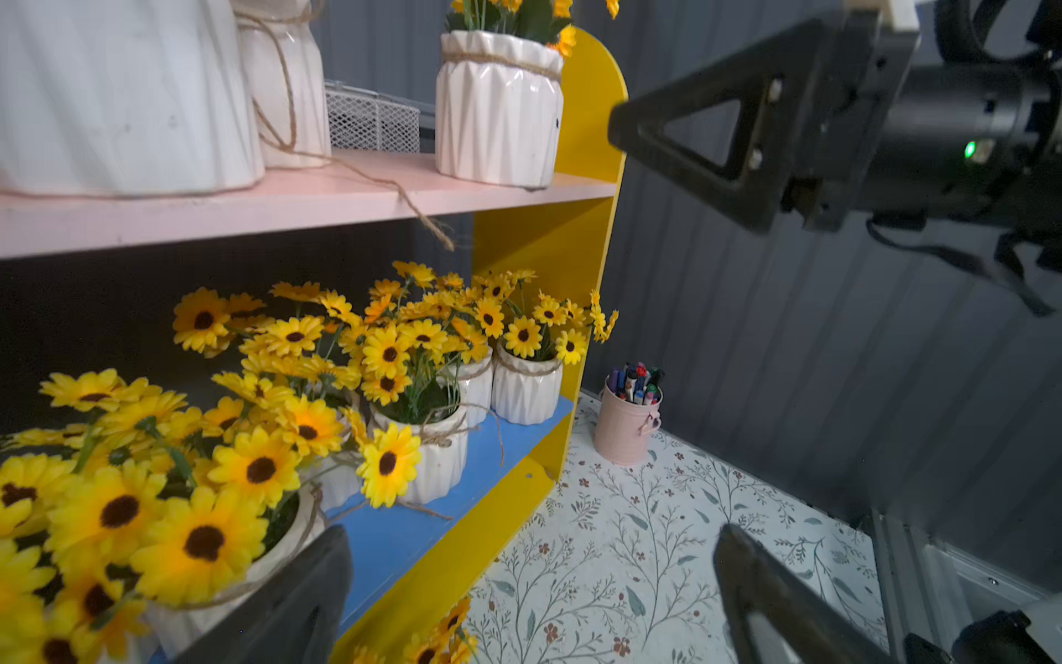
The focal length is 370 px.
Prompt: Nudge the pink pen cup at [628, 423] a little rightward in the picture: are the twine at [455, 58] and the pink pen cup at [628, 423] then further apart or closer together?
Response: further apart

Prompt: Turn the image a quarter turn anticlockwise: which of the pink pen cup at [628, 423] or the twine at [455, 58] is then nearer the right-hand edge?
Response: the pink pen cup

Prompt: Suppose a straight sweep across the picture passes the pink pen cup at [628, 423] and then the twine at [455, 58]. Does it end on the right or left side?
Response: left

